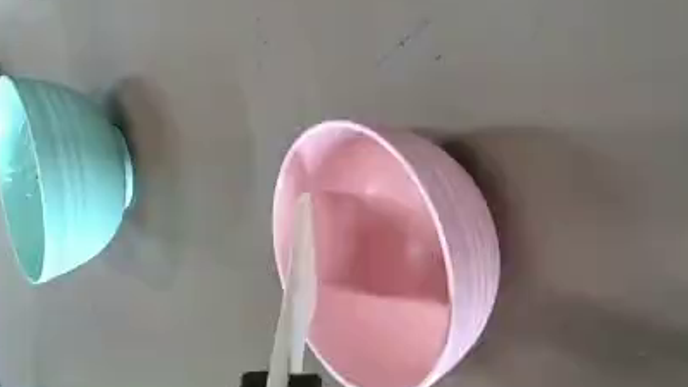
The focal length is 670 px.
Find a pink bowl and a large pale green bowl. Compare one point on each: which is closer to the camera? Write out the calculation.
Pink bowl: pixel (403, 226), depth ≈ 31.7 cm
Large pale green bowl: pixel (59, 155), depth ≈ 56.4 cm
Compare the depths: 31.7 < 56.4
Closer: pink bowl
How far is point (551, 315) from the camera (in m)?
0.27
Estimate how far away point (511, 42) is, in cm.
26.9
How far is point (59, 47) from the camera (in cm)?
80.7
